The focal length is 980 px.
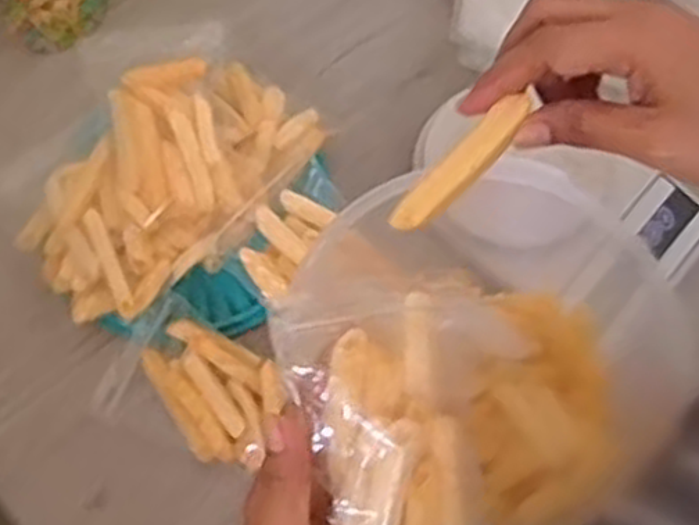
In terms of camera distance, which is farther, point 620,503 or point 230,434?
point 230,434

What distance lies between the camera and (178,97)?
0.683 metres

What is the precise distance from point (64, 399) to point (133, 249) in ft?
0.375

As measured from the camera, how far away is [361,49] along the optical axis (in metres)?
0.794

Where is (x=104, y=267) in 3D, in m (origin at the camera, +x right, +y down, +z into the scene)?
(-0.164, 0.003, 0.671)

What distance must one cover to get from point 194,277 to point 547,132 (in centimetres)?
36.1

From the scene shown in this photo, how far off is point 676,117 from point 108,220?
422 millimetres

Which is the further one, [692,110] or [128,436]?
[128,436]

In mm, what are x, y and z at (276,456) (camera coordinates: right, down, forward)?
(-29, 78, 403)

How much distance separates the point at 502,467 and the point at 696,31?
31.4 cm

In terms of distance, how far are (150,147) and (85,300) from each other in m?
0.114

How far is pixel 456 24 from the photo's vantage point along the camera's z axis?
757 mm

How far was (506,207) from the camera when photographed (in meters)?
0.676

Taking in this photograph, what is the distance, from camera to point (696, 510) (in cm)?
58.2

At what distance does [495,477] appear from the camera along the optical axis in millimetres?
605

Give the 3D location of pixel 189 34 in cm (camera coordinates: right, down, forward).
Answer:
(-11.4, -16.2, 70.5)

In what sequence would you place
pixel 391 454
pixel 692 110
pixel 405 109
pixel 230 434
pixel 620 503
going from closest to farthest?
1. pixel 692 110
2. pixel 391 454
3. pixel 620 503
4. pixel 230 434
5. pixel 405 109

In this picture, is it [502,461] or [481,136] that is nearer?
[481,136]

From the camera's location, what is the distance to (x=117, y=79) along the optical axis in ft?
2.232

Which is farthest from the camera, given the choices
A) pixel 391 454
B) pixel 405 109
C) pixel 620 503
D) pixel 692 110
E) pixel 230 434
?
pixel 405 109

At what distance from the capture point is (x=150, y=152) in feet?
2.171

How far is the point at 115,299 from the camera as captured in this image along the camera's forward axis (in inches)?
26.35

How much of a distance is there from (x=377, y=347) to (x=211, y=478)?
28.2 centimetres
